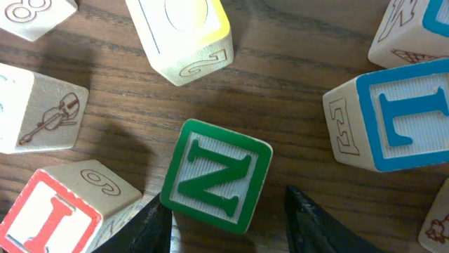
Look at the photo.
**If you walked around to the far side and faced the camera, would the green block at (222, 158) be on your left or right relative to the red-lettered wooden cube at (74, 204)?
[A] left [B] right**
[A] left

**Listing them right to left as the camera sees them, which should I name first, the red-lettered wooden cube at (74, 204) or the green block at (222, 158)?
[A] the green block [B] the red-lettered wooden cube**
[A] the green block

